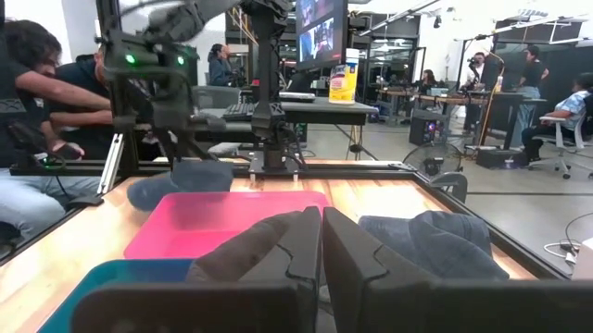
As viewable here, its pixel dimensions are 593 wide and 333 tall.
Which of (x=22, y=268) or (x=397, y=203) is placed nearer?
(x=22, y=268)

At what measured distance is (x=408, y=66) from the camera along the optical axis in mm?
5028

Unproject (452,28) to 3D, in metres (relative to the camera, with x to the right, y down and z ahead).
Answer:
(2.492, -2.227, 4.724)

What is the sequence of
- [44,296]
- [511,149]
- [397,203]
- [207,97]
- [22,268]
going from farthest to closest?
[511,149], [207,97], [397,203], [22,268], [44,296]

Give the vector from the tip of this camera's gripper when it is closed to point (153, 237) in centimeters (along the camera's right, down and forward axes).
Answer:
(-20.2, 7.4, 29.5)

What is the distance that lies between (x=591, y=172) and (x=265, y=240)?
199.21 inches

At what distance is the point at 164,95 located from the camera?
49.3cm

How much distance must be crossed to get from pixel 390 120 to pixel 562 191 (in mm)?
2568

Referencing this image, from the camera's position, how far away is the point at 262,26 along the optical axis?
2.171 ft

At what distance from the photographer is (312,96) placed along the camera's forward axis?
1292 mm

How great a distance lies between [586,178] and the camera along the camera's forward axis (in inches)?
139.60

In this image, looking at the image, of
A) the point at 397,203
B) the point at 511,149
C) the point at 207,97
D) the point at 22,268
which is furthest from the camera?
the point at 511,149

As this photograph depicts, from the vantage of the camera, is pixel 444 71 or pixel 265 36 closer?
pixel 265 36

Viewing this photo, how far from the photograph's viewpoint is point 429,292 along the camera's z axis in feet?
0.131

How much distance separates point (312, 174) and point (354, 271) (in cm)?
71.9

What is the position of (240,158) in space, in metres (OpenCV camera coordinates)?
(-0.162, -0.030, 0.893)

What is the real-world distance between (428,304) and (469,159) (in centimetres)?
442.6

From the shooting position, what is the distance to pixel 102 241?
463 millimetres

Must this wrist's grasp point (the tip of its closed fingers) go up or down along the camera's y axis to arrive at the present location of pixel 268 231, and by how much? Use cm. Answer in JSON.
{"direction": "down", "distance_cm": 3.7}

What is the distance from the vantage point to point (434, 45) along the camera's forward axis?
4.873 meters

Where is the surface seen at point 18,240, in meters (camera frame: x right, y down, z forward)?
(-0.423, 0.109, 0.456)

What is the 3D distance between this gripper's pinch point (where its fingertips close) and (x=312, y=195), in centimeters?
40.2

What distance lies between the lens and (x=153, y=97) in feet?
1.620

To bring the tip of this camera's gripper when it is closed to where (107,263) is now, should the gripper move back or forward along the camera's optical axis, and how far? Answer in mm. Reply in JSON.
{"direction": "forward", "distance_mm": 193}

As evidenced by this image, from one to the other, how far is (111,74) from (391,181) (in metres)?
0.640

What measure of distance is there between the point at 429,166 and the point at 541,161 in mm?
2077

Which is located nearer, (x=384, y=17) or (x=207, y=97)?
(x=207, y=97)
